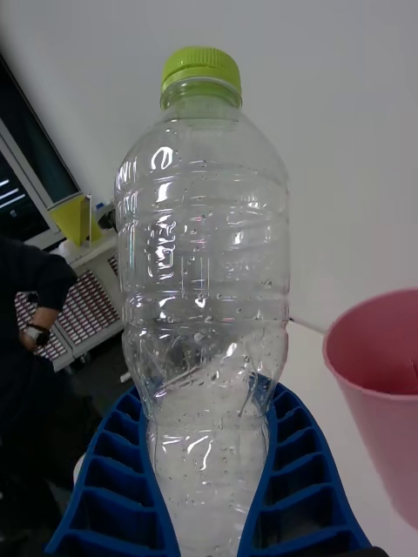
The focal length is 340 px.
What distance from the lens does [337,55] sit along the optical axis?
0.393 m

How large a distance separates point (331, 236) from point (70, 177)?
10.722 feet

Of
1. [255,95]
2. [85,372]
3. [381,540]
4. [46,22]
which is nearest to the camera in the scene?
[381,540]

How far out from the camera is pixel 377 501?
415 mm

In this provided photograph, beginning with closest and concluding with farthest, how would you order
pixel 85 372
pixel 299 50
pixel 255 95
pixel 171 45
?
pixel 299 50
pixel 255 95
pixel 171 45
pixel 85 372

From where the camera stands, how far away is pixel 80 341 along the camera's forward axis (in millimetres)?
3316

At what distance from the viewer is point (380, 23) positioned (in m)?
0.340

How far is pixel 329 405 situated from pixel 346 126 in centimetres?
43.4

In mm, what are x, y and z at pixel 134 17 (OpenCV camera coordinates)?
(-154, -573, 734)

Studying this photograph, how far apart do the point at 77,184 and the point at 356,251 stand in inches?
122.16

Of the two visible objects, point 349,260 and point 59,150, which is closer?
point 349,260

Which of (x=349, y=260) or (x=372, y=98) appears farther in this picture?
(x=349, y=260)

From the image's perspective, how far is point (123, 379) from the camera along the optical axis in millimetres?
2659

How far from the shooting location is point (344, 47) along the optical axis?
1.250 feet

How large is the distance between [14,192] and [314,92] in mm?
3459

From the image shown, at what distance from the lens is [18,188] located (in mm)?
3230

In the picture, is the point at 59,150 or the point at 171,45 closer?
the point at 171,45

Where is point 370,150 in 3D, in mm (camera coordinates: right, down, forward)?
(206, -162, 423)

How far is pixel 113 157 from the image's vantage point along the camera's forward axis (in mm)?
1537

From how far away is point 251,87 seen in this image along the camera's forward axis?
21.40 inches

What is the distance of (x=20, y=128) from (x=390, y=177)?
11.613ft

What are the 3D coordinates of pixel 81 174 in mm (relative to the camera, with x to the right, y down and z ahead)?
(-968, -834, 2664)

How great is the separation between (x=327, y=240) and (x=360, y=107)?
0.762ft
